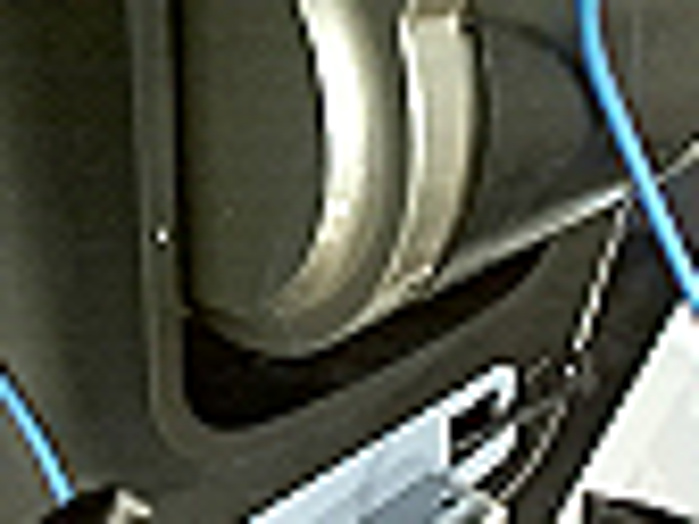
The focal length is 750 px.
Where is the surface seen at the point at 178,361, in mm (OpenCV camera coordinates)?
(-44, 26, 190)

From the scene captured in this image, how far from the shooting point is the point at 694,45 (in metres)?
0.217

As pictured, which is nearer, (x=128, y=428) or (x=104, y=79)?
(x=104, y=79)

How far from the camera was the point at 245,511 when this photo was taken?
0.266 meters

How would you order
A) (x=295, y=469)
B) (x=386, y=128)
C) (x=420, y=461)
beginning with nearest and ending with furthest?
1. (x=386, y=128)
2. (x=295, y=469)
3. (x=420, y=461)

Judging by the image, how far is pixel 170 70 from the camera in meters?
0.160

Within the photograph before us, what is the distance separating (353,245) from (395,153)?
21 mm

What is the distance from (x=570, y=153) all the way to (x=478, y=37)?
4.8cm

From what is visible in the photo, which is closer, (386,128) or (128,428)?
(386,128)

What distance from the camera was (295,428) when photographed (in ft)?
0.785

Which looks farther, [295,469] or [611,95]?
[295,469]

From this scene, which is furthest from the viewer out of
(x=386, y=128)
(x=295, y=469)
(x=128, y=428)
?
(x=295, y=469)

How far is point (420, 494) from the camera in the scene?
0.322 meters

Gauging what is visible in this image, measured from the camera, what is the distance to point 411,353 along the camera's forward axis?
27.6 centimetres

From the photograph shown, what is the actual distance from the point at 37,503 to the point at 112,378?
4.6 cm

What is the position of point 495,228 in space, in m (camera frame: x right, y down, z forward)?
(0.032, -0.008, 0.176)

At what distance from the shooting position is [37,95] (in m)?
0.164

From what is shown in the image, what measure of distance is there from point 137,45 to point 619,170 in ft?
0.426

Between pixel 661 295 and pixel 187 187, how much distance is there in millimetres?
884

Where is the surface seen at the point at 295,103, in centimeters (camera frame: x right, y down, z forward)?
(-1.1, -3.1, 14.6)

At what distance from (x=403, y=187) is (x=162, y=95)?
0.192ft

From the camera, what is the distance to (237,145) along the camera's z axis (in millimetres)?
162

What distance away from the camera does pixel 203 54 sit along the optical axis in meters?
0.161
